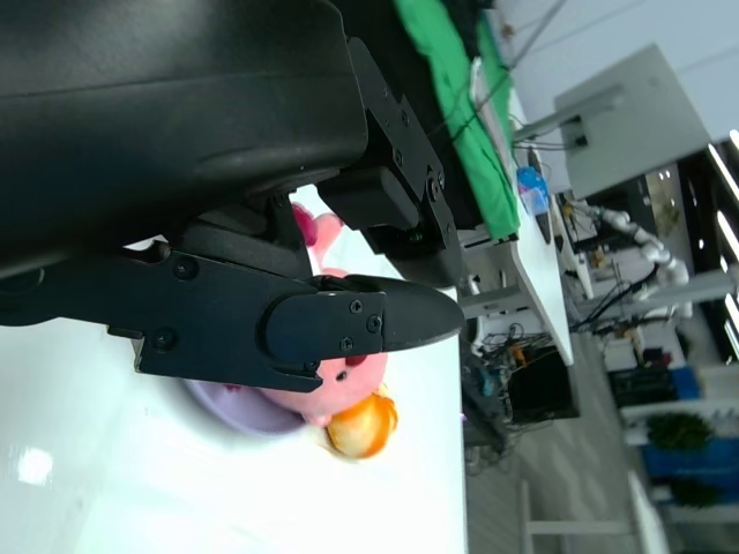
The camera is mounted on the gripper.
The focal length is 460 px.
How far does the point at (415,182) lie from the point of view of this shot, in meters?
0.130 meters.

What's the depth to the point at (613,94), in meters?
1.508 meters.

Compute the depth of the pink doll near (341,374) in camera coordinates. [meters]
0.356 meters.

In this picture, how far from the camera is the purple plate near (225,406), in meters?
0.330 meters.

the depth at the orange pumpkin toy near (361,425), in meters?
0.443 meters.

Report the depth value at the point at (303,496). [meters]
0.407 meters.

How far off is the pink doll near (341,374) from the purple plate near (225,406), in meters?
0.088 meters.

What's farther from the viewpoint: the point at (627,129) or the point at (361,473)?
The point at (627,129).

